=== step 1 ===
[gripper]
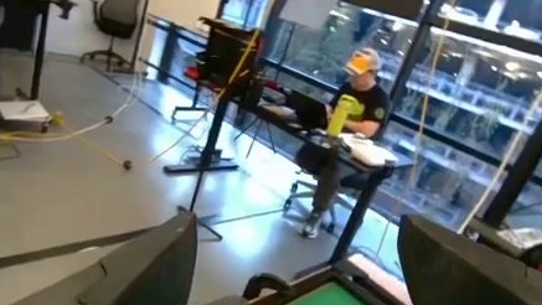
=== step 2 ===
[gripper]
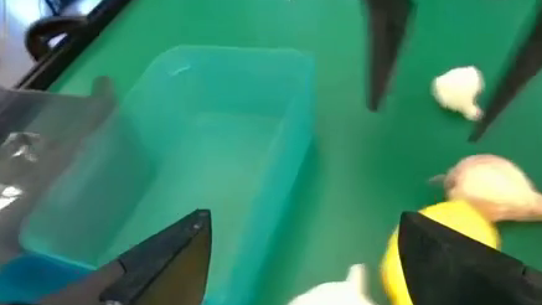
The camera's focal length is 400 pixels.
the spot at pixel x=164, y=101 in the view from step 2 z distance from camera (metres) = 0.32
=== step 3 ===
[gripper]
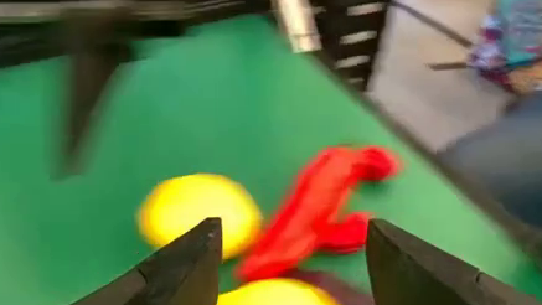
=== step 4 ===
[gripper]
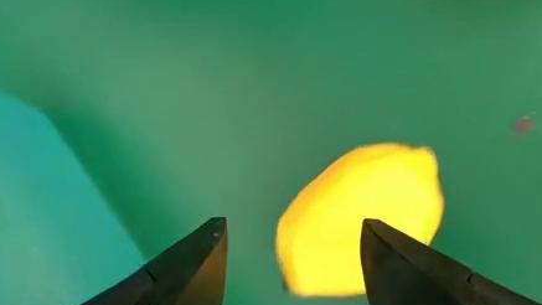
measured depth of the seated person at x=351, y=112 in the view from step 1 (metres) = 2.65
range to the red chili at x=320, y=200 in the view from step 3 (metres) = 0.25
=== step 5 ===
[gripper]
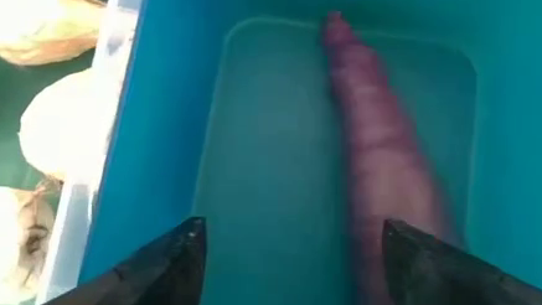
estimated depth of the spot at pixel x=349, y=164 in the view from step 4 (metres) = 0.14
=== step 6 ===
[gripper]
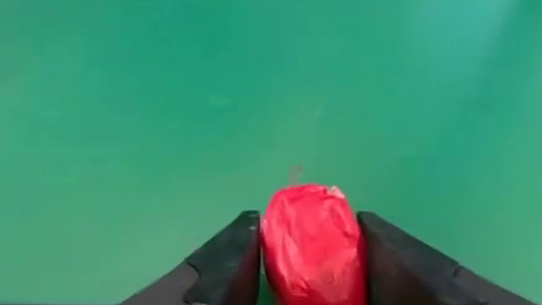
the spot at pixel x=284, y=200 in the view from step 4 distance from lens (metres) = 0.18
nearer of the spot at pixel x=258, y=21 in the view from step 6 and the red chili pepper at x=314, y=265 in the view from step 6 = red chili pepper at x=314, y=265 in the view from step 6
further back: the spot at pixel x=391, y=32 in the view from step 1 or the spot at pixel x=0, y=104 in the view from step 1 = spot at pixel x=391, y=32 in the view from step 1
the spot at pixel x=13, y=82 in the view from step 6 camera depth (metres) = 0.15
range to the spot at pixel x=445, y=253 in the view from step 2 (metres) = 0.08
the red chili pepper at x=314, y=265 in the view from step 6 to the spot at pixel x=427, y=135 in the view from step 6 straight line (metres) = 0.08
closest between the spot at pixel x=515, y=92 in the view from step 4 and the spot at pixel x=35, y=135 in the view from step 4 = spot at pixel x=515, y=92 in the view from step 4
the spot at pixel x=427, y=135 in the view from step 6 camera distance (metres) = 0.15
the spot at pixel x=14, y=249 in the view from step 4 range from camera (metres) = 0.21
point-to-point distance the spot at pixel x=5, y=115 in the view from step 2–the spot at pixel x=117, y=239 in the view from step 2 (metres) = 0.19
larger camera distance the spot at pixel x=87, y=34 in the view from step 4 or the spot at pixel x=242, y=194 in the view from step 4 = spot at pixel x=87, y=34 in the view from step 4
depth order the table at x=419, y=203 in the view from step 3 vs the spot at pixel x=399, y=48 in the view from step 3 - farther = spot at pixel x=399, y=48 in the view from step 3
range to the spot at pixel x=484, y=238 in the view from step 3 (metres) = 0.28
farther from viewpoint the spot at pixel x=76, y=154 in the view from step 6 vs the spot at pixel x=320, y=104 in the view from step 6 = spot at pixel x=320, y=104 in the view from step 6
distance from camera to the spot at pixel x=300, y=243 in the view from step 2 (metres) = 0.26
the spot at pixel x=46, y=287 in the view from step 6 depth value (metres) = 0.10
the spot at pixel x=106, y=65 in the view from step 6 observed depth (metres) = 0.16
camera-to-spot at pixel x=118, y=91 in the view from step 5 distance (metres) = 0.10
